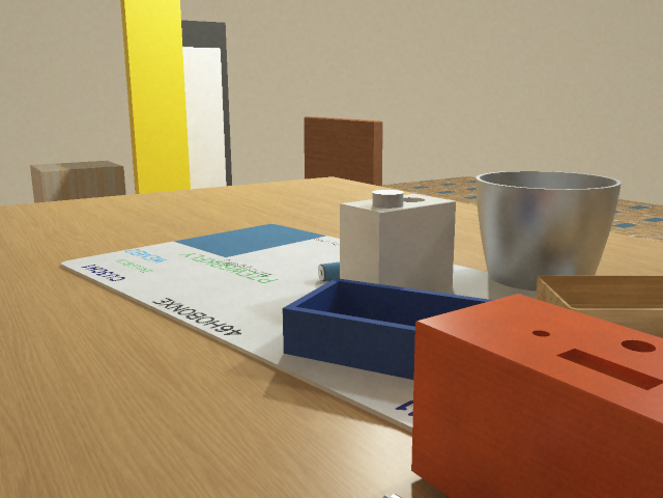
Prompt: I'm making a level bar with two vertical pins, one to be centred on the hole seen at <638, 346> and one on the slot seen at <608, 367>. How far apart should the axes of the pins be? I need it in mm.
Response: 26

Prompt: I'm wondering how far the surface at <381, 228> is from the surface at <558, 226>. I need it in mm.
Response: 134

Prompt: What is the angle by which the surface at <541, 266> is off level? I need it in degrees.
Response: 77

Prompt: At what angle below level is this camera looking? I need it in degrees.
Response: 14

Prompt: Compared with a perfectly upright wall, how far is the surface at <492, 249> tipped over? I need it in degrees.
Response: 12

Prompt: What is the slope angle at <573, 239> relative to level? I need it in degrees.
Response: 80

